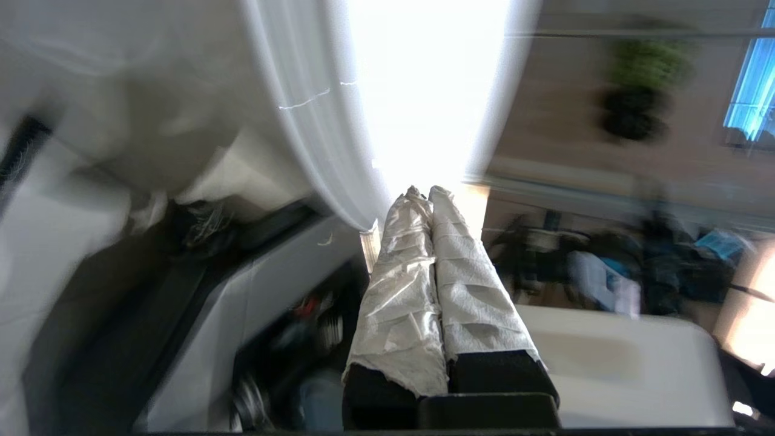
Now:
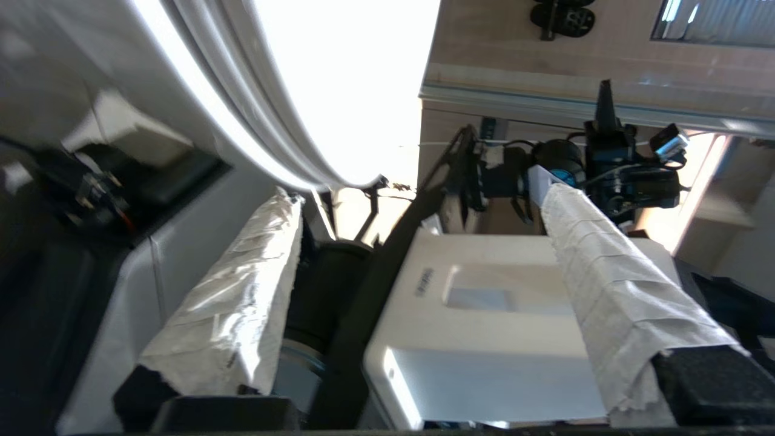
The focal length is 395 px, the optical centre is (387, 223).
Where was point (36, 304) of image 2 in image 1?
[142, 317]
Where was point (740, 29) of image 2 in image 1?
out of view
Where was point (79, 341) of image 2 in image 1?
[167, 351]
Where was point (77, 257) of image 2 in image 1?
[180, 281]
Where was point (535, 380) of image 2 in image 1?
out of view
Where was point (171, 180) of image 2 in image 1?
[260, 230]
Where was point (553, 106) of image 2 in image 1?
[619, 203]
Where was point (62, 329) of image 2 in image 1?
[157, 339]
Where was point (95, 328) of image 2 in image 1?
[182, 341]
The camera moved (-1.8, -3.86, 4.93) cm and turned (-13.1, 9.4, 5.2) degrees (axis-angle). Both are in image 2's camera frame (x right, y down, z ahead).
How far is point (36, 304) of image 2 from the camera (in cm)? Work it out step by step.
Same point in image 1: (142, 317)
Lens distortion: small
Corrected for the turn = (142, 317) rotated by (13.1, -9.4, -5.2) degrees = (60, 257)
Disparity in y = 257 - 304 = -47 px
Pixels from centre = 257 - 223 = 34 px
Depth = (focal length * move down - pixels from centre * move ahead) / disparity = (395 * (-3.86) - 34 * 4.93) / (-47) = (-1524.7 - 167.62) / (-47) = -1692.32 / (-47) = 36.0 cm
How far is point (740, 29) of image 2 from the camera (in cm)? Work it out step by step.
Same point in image 1: out of view, so can't triangulate
Estimated depth ~ 137.6 cm
